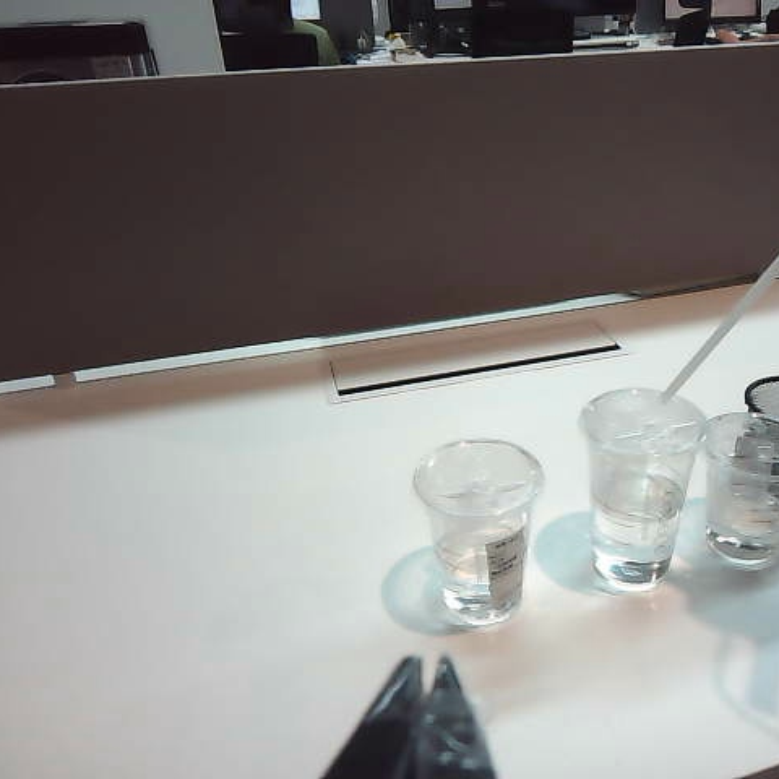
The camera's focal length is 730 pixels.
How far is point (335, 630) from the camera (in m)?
0.576
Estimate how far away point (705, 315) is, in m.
1.071
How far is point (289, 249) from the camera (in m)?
0.913
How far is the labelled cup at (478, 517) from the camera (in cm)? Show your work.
Actual size ≈ 14.3 cm
Edges: (478, 440), (478, 624)
Size in pixels = 624 − 440 = 184 px
Depth = focal length × actual size / size in pixels = 730 × 14.3 / 184 = 56.7 cm
